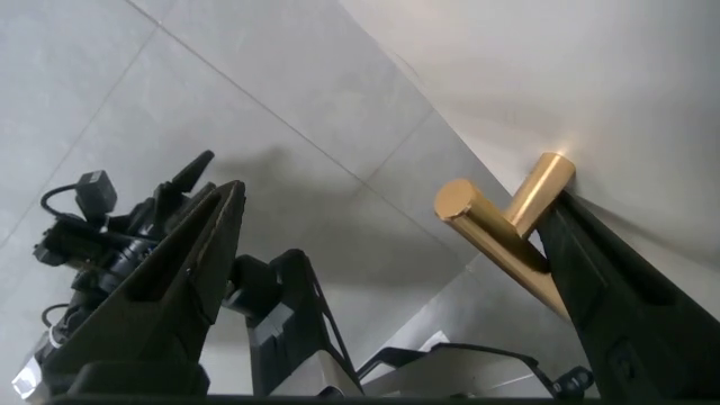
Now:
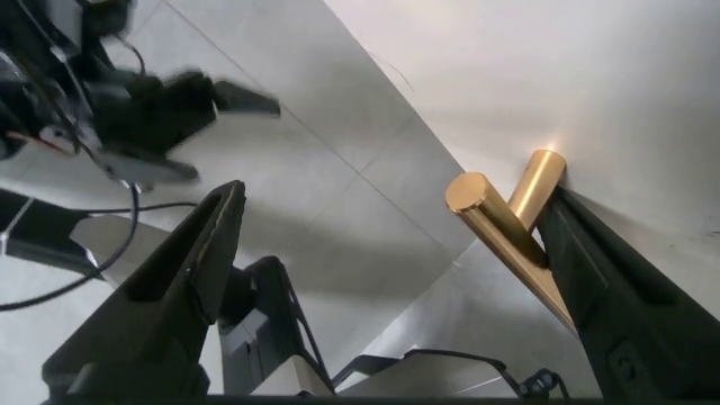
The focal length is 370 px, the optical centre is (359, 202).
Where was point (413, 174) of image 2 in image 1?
[431, 168]
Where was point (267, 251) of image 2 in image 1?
[290, 245]
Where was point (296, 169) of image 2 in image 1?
[313, 166]
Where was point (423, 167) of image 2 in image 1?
[441, 160]
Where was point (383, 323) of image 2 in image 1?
[406, 315]
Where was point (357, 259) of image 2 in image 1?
[377, 253]
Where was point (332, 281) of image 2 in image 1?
[353, 275]
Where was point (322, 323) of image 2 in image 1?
[344, 315]
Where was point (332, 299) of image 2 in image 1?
[353, 292]
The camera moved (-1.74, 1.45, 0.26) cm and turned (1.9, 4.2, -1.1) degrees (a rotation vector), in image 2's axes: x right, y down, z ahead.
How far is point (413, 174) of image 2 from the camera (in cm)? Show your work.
Same point in image 1: (431, 168)
Lens distortion: small
Without the rotation = (431, 168) rotated by (-1.9, -4.2, 1.1) degrees = (404, 182)
Parallax in x = 404 - 413 = -9 px, too small to triangulate
Depth by eye ≈ 69.5 cm
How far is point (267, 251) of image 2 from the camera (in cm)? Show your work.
Same point in image 1: (290, 245)
Lens distortion: small
Without the rotation = (290, 245) rotated by (-1.9, -4.2, 1.1) degrees = (260, 257)
Parallax in x = 260 - 267 = -7 px, too small to triangulate
Depth by eye ≈ 70.9 cm
